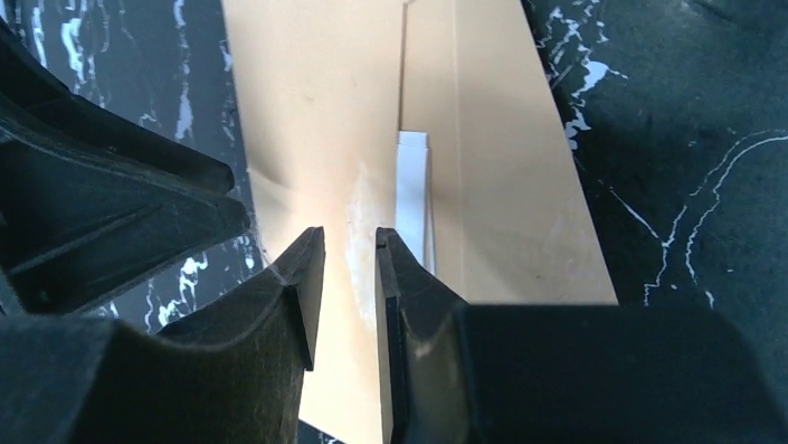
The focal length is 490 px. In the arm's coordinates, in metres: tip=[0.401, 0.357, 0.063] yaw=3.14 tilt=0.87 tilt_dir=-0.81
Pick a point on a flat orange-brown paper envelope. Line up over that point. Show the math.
Flat orange-brown paper envelope: at (322, 75)
Where the gripper would land: (413, 206)
Offset right in the image ≈ -0.042 m
Offset up in the image ≈ 0.045 m
Image right, in the arm's axes = (cos(yaw), sin(yaw)) = (cos(3.14), sin(3.14)) = (-1.000, 0.002)
Image up, in the arm's axes = (-sin(yaw), cos(yaw)) = (-0.002, -1.000)
Move = offset right · image right + offset up · image up = -0.042 · (-1.000, 0.002) + 0.045 · (-0.002, -1.000) = (0.042, -0.045) m
Goal = tip + move = (0.401, 0.357) + (0.042, -0.045) = (0.443, 0.312) m
Distance to move = √(0.042² + (-0.045)²) = 0.062 m
Lined up to begin with (within 0.02 m)? 0.062 ≥ 0.02, so no
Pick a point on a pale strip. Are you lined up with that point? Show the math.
Pale strip: at (413, 187)
Where the gripper would land: (413, 206)
Offset right in the image ≈ 0.000 m
Offset up in the image ≈ 0.007 m
Image right, in the arm's axes = (cos(yaw), sin(yaw)) = (cos(3.14), sin(3.14)) = (-1.000, 0.002)
Image up, in the arm's axes = (-sin(yaw), cos(yaw)) = (-0.002, -1.000)
Move = offset right · image right + offset up · image up = 0.000 · (-1.000, 0.002) + 0.007 · (-0.002, -1.000) = (0.000, -0.007) m
Goal = tip + move = (0.401, 0.357) + (0.000, -0.007) = (0.401, 0.350) m
Distance to move = √(0.000² + (-0.007)²) = 0.007 m
Lined up (within 0.02 m)? 0.007 < 0.02, so yes
